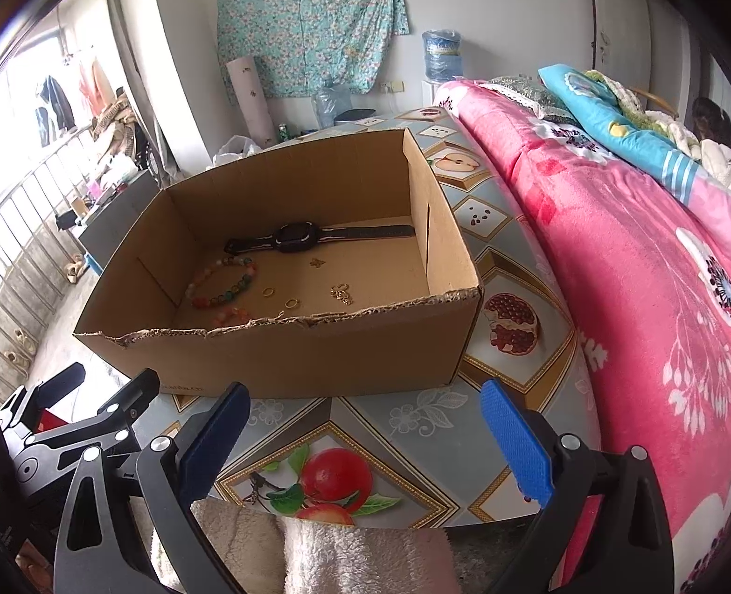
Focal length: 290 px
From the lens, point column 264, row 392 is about 20.3 cm away.
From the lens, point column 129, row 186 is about 104.8 cm away.
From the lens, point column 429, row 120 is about 54.3 cm away.
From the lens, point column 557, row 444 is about 6.0 cm away.
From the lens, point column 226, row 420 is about 8.3 cm away.
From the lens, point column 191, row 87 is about 117.5 cm away.
